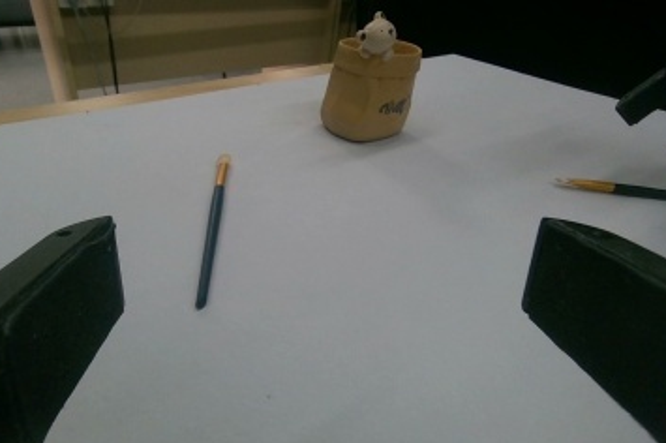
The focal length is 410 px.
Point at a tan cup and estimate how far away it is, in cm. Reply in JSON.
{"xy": [368, 85], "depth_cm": 34.4}
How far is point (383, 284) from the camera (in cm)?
22.6
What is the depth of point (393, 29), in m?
0.32
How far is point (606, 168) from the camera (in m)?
0.36
